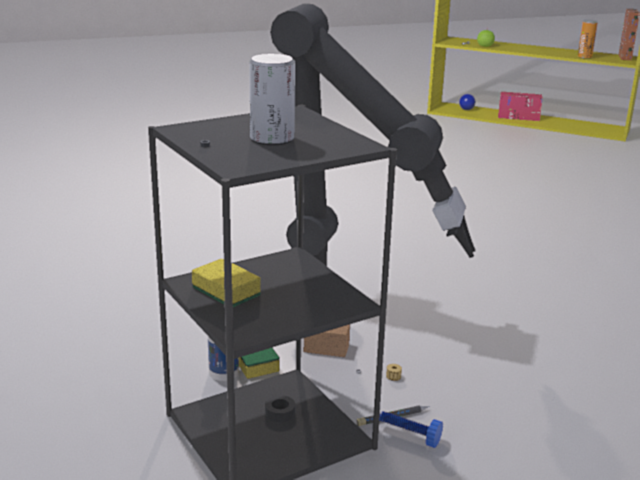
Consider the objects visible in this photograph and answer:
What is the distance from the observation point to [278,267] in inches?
57.97

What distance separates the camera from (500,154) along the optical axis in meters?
2.939

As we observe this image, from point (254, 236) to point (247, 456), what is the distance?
926 mm

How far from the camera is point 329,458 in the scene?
4.654 feet

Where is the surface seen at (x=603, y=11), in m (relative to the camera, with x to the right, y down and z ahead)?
(1.914, -1.543, 5.688)

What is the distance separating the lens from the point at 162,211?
2.405 m

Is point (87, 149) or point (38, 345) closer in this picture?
point (38, 345)

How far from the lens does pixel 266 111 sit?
1.217 m

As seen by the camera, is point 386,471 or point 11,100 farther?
point 11,100

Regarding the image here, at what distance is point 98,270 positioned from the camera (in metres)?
2.060

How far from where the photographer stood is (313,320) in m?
1.308

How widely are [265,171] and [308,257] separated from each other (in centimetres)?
39.5

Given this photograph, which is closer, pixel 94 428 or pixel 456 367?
pixel 94 428

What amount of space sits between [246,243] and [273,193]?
0.367 m

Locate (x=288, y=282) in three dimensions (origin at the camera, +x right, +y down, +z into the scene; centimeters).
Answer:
(-5.3, 7.2, 142.2)

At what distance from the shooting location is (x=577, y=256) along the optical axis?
7.204 feet

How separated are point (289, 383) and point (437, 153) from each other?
1.754 ft

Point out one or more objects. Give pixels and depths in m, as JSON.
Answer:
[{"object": "bolt", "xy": [416, 427], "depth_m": 1.475}, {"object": "can", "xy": [272, 99], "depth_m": 1.209}]
